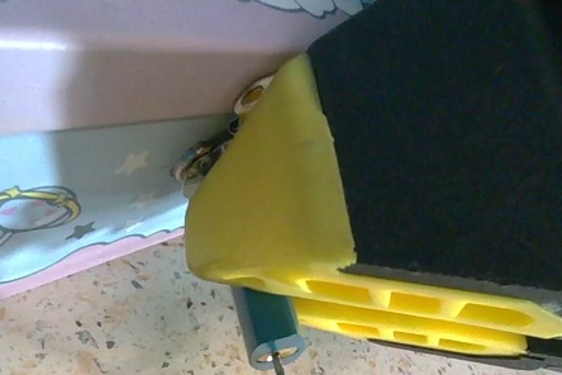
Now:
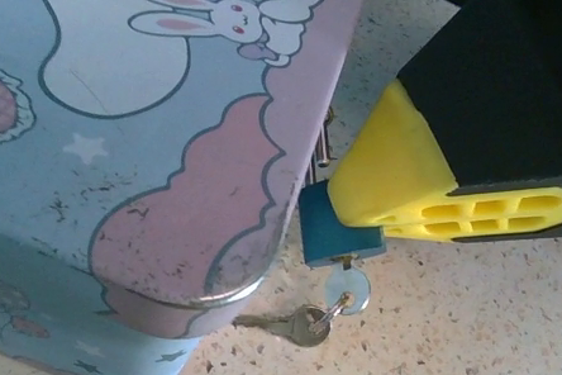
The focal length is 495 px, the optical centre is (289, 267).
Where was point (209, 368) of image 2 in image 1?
[189, 304]
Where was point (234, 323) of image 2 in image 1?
hidden
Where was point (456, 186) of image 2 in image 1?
moved
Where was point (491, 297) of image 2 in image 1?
hidden
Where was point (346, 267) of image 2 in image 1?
moved
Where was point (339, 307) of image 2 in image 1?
moved
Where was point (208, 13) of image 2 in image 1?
out of view
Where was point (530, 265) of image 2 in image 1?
hidden
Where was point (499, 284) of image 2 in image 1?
hidden
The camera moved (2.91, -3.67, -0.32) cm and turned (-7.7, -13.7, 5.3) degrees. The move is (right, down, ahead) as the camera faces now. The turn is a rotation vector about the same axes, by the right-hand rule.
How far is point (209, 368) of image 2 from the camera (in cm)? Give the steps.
Same point in image 1: (189, 304)
Lens distortion: small
Corrected for the turn = (189, 304) rotated by (7.7, 13.7, -5.3) degrees = (309, 241)
Shift in y = 241 - 368 = -127 px
Pixels from centre = 241 - 267 = -26 px
Depth = (focal length * move down - pixels from centre * move ahead) / shift = (495 * (-3.67) - (-26) * (-0.32)) / (-127) = (-1816.65 - 8.32) / (-127) = -1824.97 / (-127) = 14.4 cm
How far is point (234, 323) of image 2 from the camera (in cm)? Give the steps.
Same point in image 1: hidden, so can't triangulate
Depth ≈ 15.3 cm
